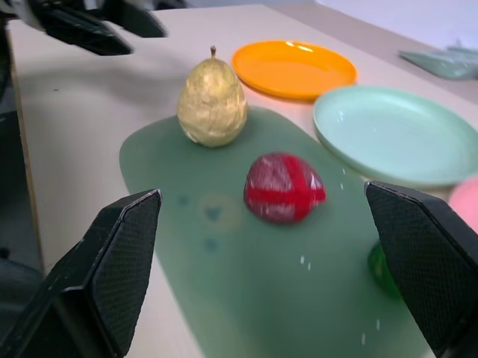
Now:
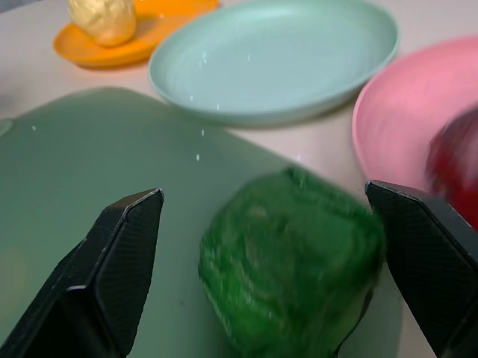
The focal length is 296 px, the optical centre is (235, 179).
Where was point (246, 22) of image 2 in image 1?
[375, 102]
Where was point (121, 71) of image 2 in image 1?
[278, 101]
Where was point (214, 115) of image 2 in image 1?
[354, 163]
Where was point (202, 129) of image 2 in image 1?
[341, 168]
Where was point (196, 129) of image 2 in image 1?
[337, 166]
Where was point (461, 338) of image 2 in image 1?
on the gripper
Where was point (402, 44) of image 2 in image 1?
out of view
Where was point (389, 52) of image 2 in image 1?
[476, 169]
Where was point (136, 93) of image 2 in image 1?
[292, 123]
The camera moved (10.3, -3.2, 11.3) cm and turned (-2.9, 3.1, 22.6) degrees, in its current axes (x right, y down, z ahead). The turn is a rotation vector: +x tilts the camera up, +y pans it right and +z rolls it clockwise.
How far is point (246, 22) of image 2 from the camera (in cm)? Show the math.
Match in image 1: (375, 102)
Lens distortion: small
Without the rotation = (375, 102) rotated by (2.9, -3.1, -22.6) degrees = (316, 43)
Parallax in x = 316 - 246 = 70 px
Pixels from centre = 316 - 235 = 81 px
Depth = (focal length * move right - pixels from centre * move ahead) / parallax = (296 * 10.3 - 81 * 11.3) / 70 = (3048.8 - 915.3) / 70 = 2133.5 / 70 = 30.5 cm
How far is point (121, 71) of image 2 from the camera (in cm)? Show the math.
Match in image 1: (278, 101)
Lens distortion: small
Without the rotation = (278, 101) rotated by (2.9, -3.1, -22.6) degrees = (226, 78)
Parallax in x = 226 - 121 = 105 px
Pixels from centre = 226 - 235 = -9 px
Depth = (focal length * move right - pixels from centre * move ahead) / parallax = (296 * 10.3 - (-9) * 11.3) / 105 = (3048.8 - (-101.7)) / 105 = 3150.5 / 105 = 30.0 cm
